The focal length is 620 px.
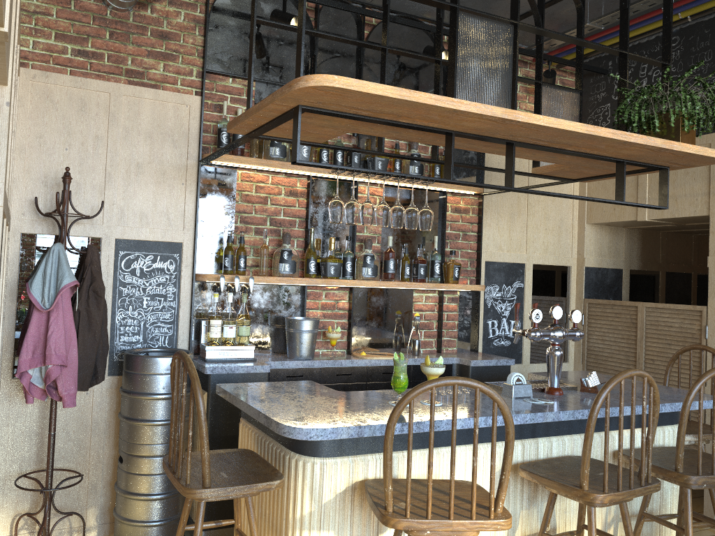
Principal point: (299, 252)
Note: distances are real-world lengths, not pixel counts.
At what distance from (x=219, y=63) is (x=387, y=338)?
82.7 inches

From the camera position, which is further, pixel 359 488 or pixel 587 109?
pixel 587 109

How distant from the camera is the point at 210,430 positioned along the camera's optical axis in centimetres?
330

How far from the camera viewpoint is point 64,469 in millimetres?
3245

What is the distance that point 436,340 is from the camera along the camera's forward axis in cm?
437

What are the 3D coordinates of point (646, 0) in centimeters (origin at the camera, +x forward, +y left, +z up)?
(361, -204, 148)

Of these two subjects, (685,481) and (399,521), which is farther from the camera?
(685,481)

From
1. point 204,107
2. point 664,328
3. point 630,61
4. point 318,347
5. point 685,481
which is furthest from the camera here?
point 630,61

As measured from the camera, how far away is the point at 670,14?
3.25 metres

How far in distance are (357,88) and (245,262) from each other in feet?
5.66

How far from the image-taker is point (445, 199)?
14.4 feet

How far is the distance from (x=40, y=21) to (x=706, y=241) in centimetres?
562

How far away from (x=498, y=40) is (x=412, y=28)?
165cm

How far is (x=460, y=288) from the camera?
4244 millimetres

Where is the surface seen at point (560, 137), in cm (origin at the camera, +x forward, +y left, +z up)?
(269, -114, 50)

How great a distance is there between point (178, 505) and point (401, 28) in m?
3.35

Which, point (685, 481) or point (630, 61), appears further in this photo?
point (630, 61)

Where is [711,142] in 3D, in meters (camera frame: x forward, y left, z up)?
(4.02, -2.69, 0.72)

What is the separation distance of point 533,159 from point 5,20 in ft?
8.56

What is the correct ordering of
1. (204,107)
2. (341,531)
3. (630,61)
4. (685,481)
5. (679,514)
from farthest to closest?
1. (630,61)
2. (204,107)
3. (679,514)
4. (685,481)
5. (341,531)

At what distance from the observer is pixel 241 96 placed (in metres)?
3.80

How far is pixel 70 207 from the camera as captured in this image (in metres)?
3.36

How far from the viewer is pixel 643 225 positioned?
480 centimetres
